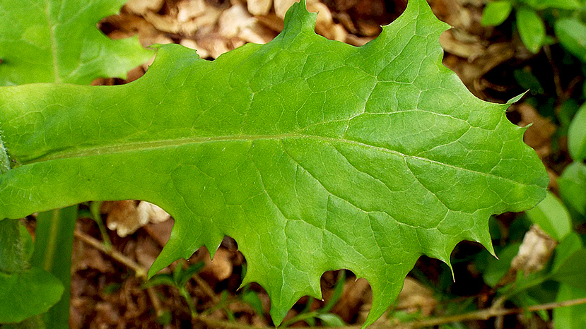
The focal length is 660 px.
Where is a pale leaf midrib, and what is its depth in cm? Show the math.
Position in the image: (232, 137)
Edge pixels: (24, 162), (519, 183)
Size in pixels = √((519 - 24)² + (183 - 162)²) = 495 px
Physical size ≈ 12.3 cm
Distance = focal length × physical size / size in pixels = 660 × 12.3 / 495 = 16.4 cm
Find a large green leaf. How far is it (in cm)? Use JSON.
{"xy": [273, 153], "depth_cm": 15.5}
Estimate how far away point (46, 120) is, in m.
0.168
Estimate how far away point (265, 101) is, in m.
0.158
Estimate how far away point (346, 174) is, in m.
0.152
